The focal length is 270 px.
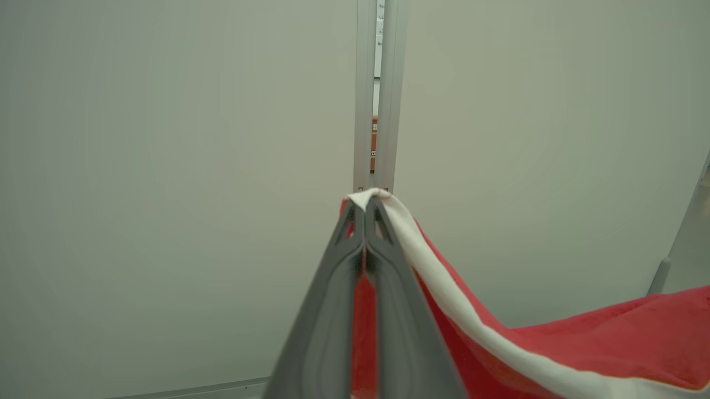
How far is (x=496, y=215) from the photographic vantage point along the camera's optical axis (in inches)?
22.50

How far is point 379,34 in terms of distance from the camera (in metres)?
0.431

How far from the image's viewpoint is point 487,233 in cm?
57.9

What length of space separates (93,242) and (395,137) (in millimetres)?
542

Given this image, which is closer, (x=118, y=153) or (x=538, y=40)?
(x=118, y=153)

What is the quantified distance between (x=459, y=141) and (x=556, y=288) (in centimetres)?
49.3

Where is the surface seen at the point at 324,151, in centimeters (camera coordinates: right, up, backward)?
(-5.1, 6.7, -46.7)

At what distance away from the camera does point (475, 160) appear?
1.725 feet

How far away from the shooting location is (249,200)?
46.6cm

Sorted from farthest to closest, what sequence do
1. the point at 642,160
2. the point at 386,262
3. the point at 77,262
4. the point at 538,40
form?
the point at 642,160 > the point at 538,40 > the point at 77,262 > the point at 386,262

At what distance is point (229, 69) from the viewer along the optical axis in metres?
0.404

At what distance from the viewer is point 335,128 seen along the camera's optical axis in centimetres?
45.9

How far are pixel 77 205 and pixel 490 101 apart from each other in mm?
725

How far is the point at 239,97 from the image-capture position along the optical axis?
41.8 cm

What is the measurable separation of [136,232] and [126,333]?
8.41 inches

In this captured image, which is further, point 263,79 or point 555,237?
point 555,237

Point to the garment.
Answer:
(554, 343)

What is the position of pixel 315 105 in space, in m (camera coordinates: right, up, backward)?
(-0.063, 0.140, -0.442)
